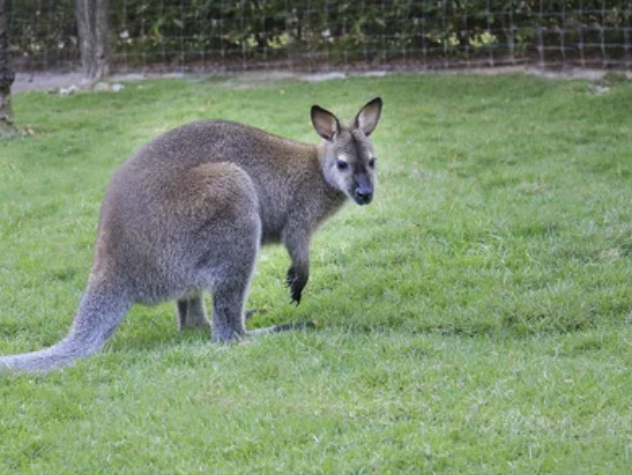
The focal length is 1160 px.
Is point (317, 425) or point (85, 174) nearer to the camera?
point (317, 425)

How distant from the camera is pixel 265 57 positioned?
569 inches

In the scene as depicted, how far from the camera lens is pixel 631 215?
23.4 feet

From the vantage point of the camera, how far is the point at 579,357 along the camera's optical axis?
17.3 ft

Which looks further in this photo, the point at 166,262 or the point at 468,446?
the point at 166,262

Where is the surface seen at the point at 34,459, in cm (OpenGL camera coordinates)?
(-107, -85, -436)

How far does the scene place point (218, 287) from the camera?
5635mm

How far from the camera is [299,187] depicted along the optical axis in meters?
6.23

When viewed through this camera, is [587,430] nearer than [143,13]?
Yes

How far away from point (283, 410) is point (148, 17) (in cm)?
1118

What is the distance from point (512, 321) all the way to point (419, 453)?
71.0 inches

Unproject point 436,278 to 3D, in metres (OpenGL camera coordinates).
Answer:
(0.67, -0.23, -6.52)

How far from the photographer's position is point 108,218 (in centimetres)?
574

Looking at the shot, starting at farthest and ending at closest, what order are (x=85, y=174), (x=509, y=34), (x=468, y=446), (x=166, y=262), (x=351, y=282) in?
(x=509, y=34), (x=85, y=174), (x=351, y=282), (x=166, y=262), (x=468, y=446)

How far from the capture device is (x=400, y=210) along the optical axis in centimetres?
785

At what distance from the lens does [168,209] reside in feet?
18.5

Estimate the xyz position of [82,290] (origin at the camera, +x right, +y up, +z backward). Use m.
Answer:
(-1.38, -0.31, -6.74)

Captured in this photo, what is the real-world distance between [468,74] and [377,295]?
274 inches

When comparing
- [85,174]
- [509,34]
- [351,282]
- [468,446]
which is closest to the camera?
[468,446]

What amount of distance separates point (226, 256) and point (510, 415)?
172 cm

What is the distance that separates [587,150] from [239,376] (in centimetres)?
470

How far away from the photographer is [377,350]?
5.39 metres

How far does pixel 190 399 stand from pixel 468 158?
188 inches
